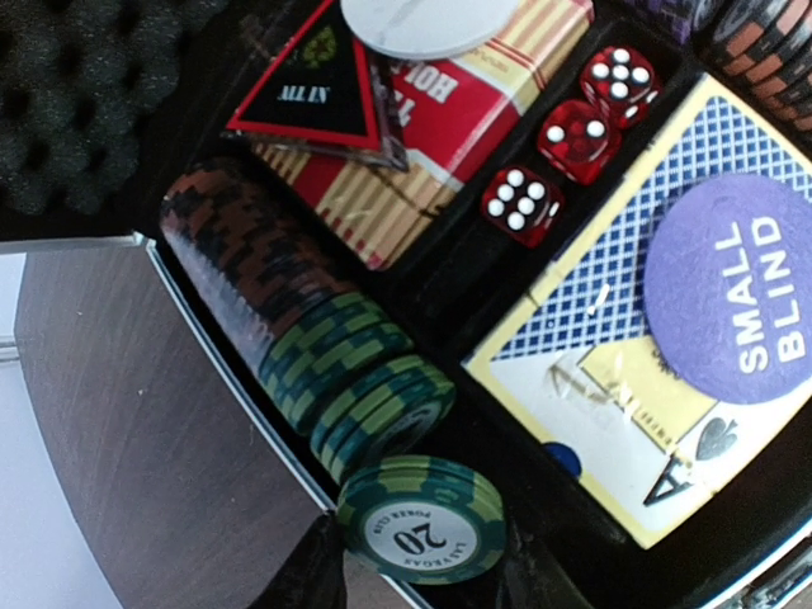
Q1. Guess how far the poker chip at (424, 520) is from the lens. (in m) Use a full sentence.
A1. The distance between the lens and the poker chip at (424, 520) is 0.082 m.

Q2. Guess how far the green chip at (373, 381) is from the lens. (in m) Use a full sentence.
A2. The distance between the lens and the green chip at (373, 381) is 0.094 m.

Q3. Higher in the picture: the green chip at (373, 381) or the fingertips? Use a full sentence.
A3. In the picture, the green chip at (373, 381) appears higher than the fingertips.

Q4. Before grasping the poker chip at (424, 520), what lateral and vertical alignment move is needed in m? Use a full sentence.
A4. Centering the claw on the poker chip at (424, 520) means moving it 0.001 m to the right and 0.015 m up.

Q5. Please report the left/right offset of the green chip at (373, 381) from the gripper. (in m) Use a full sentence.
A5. The side-to-side move that centers the gripper on the green chip at (373, 381) is 0.011 m to the left.

